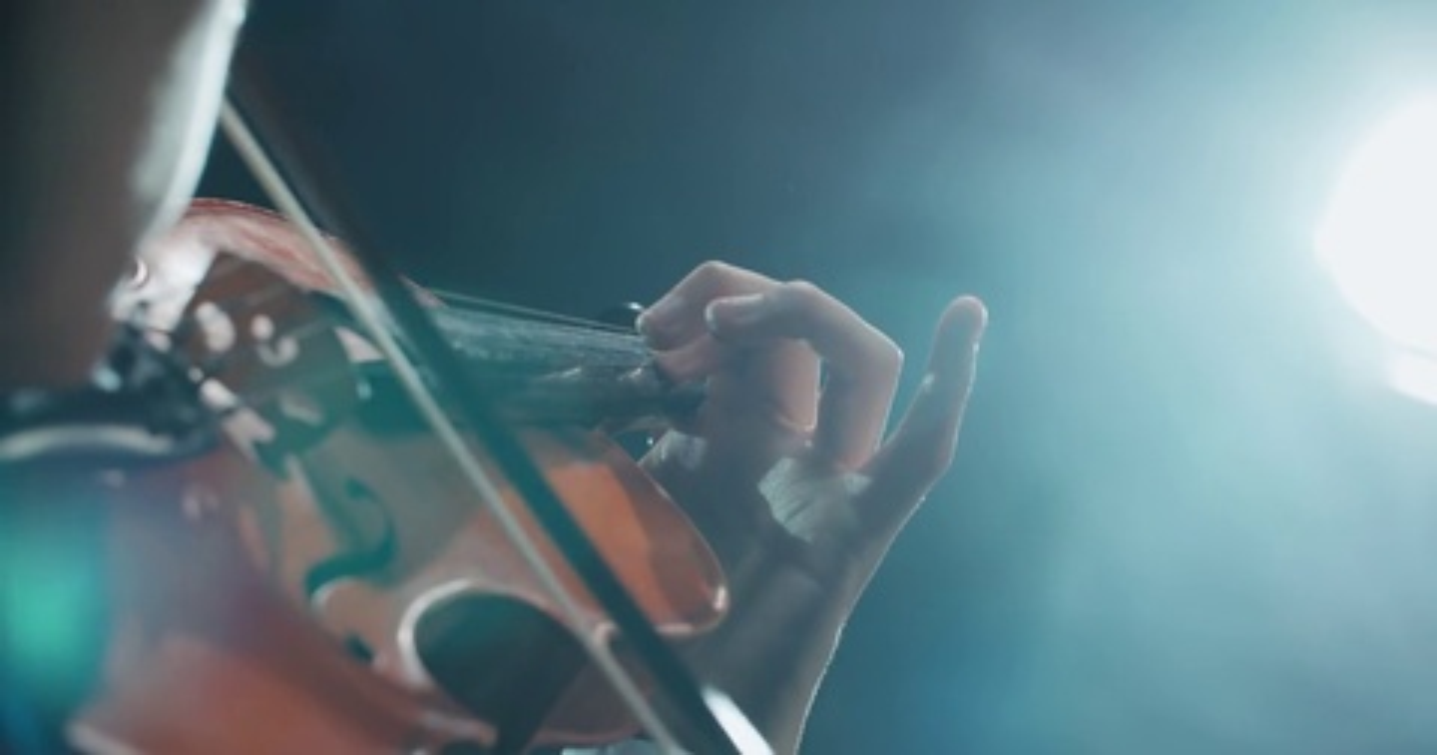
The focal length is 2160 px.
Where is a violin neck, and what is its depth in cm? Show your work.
Pixel: (564, 373)
Edge pixels: (372, 376), (696, 408)
Size in pixels = √((696 - 372)² + (408 - 376)²) = 326 px
Real size ≈ 8.5 cm
Depth = focal length × real size / size in pixels = 2160 × 8.5 / 326 = 56.3 cm
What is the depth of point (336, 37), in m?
0.728
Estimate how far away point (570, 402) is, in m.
0.557
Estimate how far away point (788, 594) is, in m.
0.589
